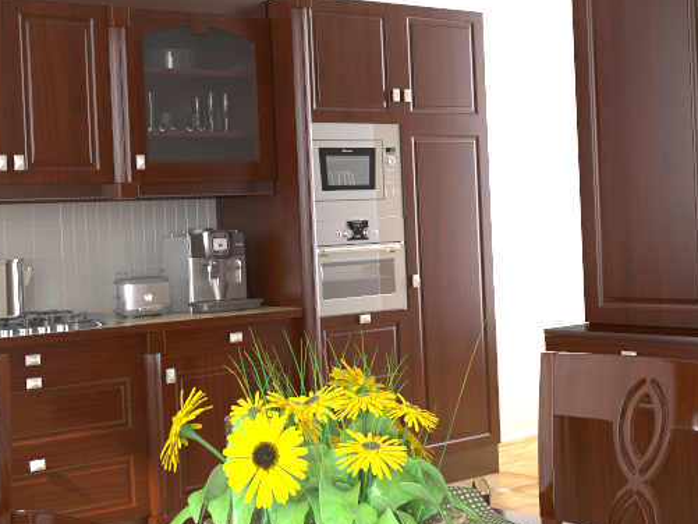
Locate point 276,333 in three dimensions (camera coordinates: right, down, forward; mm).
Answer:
(-275, 271, 4683)

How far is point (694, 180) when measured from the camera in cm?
337

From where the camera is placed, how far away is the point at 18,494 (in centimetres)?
405

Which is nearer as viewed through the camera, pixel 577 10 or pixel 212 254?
pixel 577 10

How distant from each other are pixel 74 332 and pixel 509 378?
2795 millimetres

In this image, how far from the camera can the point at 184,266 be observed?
4739mm

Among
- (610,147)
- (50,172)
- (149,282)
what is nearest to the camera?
(610,147)

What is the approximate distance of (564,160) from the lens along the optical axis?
6554 millimetres

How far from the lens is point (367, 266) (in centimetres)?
497

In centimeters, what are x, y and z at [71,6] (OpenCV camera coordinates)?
(-97, -89, 429)

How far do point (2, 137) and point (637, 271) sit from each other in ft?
6.98

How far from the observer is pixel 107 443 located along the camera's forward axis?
425 cm

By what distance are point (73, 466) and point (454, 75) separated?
2.30 metres

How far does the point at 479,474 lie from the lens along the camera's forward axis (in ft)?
17.6

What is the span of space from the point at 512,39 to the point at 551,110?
0.45 metres

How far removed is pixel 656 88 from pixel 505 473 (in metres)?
2.44

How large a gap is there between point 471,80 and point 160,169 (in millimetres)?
1543

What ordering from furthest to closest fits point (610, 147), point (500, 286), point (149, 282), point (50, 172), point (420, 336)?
point (500, 286) → point (420, 336) → point (149, 282) → point (50, 172) → point (610, 147)

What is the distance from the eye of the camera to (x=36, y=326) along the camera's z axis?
435 cm

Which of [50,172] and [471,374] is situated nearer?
[50,172]

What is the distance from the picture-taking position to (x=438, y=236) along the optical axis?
5.20 meters

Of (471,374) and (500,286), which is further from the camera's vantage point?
(500,286)

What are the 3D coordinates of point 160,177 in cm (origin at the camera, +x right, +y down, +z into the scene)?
(-69, -31, 451)
